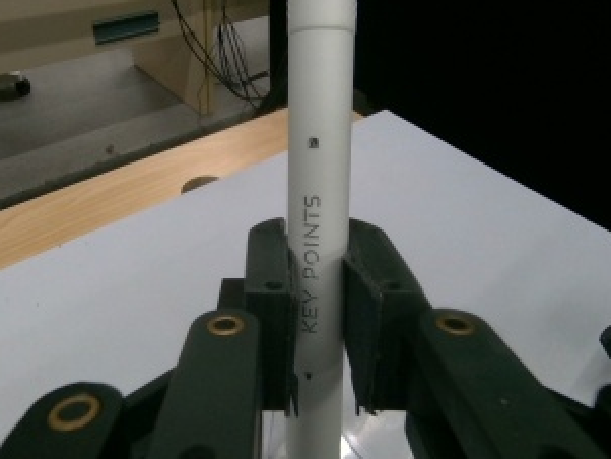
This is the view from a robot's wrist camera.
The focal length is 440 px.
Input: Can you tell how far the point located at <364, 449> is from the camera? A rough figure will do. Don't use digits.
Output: ten inches
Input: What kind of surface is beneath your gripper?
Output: A smooth white tabletop or board
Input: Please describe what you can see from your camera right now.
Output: My two dark gripper fingers, with brass-coloured rings at their joints, are on either side of an upright white cylinder printed with the words KEY POINTS. Below is a pale flat surface with a light wood surface beyond it. In the background there are dangling black cables, a grey floor and a very dark area on the right.
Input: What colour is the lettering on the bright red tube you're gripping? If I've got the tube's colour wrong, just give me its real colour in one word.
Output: White
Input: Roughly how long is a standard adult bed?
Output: About two metres
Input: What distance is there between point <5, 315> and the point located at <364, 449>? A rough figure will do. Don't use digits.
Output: ten inches
